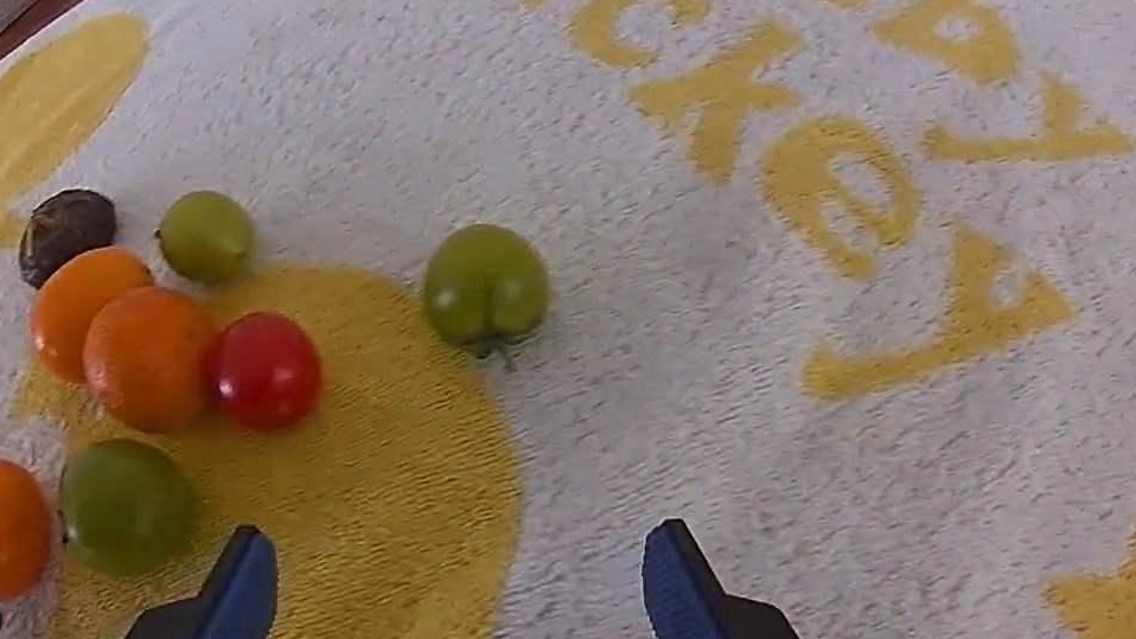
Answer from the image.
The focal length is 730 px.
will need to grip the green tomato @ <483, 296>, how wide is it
about 29 mm
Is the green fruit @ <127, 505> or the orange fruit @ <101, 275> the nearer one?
the green fruit
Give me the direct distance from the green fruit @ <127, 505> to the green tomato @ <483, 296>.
about 96 mm
